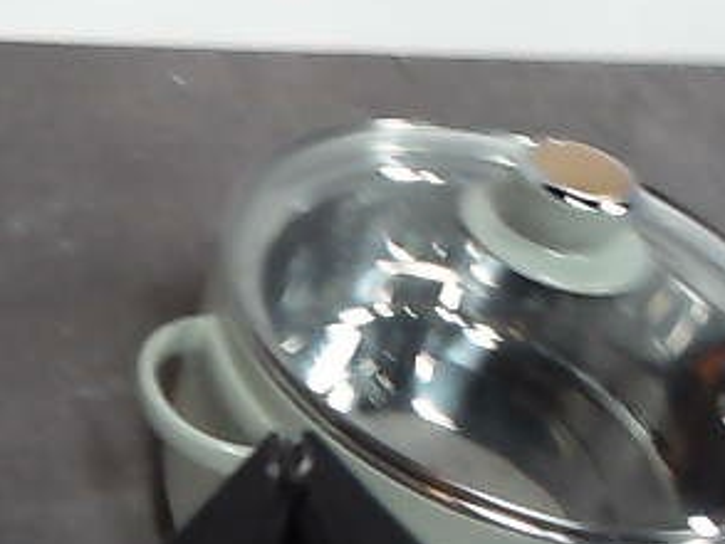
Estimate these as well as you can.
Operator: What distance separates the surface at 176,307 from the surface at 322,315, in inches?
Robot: About 4.9 in
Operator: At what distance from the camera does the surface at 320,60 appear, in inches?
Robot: About 33.9 in
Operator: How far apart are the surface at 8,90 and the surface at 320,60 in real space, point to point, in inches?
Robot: About 9.9 in
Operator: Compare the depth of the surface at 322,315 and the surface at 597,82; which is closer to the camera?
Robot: The surface at 322,315
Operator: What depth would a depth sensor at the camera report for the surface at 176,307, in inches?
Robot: About 23.0 in
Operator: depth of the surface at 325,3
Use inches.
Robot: About 34.7 in
